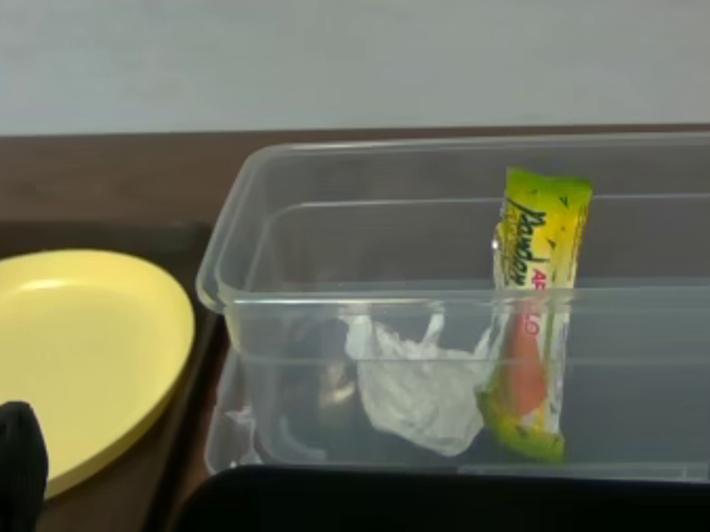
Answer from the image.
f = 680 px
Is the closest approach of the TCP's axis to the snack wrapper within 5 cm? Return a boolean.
False

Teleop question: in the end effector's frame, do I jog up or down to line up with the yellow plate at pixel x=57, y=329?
down

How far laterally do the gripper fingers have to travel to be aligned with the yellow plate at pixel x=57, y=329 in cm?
left 17.5

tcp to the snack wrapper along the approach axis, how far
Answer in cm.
21.7

